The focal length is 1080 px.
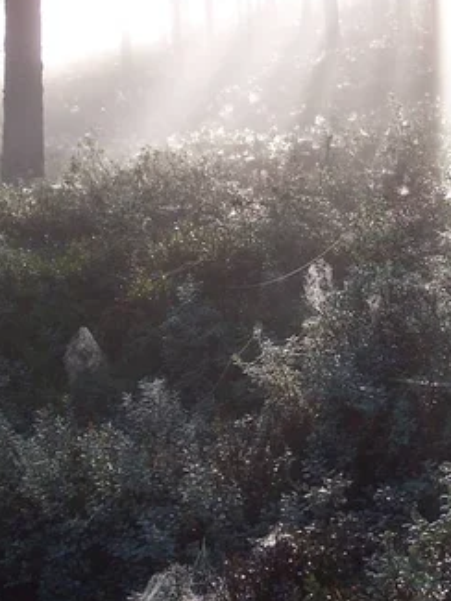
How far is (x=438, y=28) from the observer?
80.5 ft

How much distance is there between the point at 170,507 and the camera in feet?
21.1

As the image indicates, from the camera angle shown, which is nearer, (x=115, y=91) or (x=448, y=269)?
(x=448, y=269)

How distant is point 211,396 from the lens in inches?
333

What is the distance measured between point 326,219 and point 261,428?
3.95 meters

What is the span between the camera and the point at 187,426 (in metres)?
7.39

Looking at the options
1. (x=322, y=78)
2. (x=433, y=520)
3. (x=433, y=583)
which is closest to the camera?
(x=433, y=583)

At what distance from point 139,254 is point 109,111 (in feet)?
75.1

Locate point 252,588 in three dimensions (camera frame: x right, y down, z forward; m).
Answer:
(0.13, 1.43, 5.39)

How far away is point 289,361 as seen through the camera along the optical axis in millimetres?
7820

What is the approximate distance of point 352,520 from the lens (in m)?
5.89

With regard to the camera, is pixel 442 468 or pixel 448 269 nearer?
pixel 442 468

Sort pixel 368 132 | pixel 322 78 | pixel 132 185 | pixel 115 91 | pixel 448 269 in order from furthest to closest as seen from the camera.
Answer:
pixel 115 91, pixel 322 78, pixel 368 132, pixel 132 185, pixel 448 269

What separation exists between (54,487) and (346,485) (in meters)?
1.89

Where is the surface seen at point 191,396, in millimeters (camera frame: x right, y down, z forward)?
(-275, 776, 8776)

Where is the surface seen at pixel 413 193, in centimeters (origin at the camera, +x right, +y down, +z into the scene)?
(194, -111, 1105)

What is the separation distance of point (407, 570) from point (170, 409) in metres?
3.11

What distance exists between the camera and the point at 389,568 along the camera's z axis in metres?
5.01

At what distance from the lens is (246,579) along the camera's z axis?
546cm

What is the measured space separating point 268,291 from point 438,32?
16.4 m

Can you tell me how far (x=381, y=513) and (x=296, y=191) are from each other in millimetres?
6006

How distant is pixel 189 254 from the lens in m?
10.4

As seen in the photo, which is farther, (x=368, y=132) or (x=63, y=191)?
(x=368, y=132)
